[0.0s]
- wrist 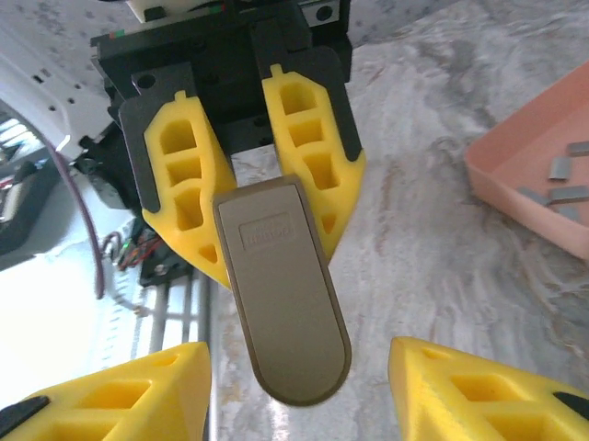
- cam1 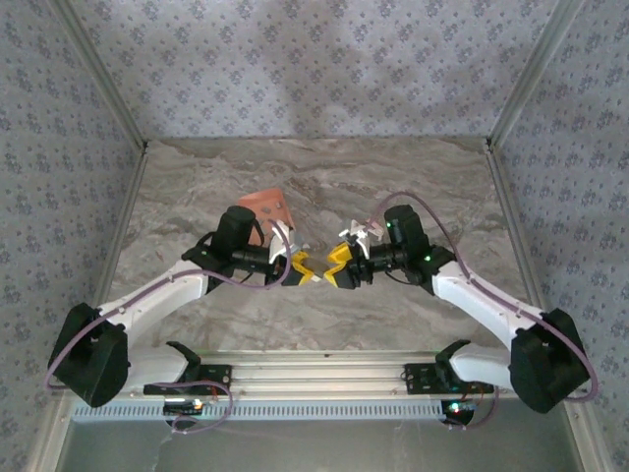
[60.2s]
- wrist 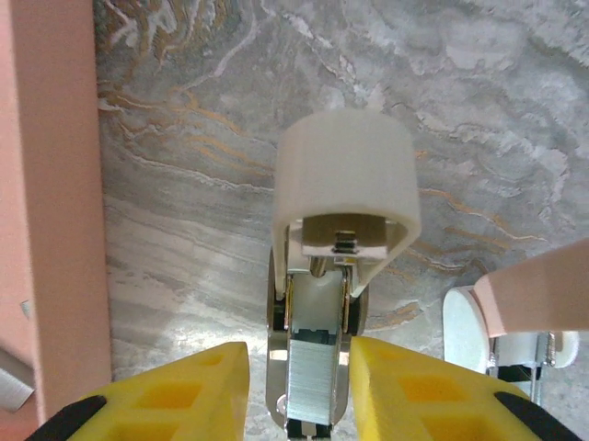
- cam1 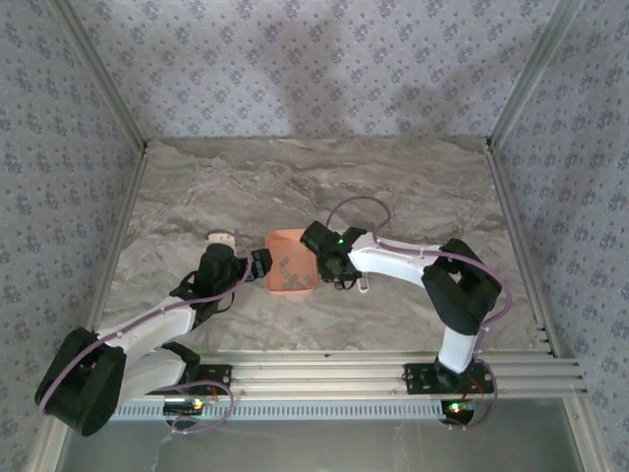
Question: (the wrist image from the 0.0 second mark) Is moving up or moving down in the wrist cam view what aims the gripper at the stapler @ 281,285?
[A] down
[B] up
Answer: [B]

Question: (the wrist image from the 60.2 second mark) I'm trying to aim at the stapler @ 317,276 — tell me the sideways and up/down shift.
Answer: right: 0.5 centimeters, then up: 1.8 centimeters

